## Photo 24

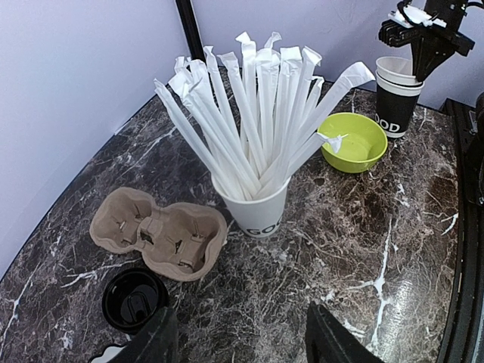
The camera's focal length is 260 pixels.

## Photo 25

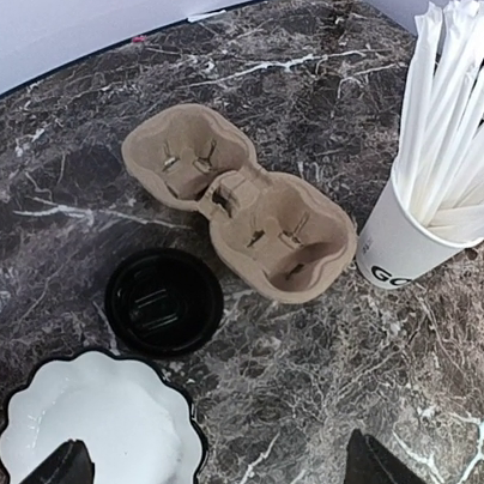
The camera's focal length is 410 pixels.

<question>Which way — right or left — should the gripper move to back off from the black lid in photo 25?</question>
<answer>right</answer>
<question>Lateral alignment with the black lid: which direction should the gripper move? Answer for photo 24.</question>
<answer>left</answer>
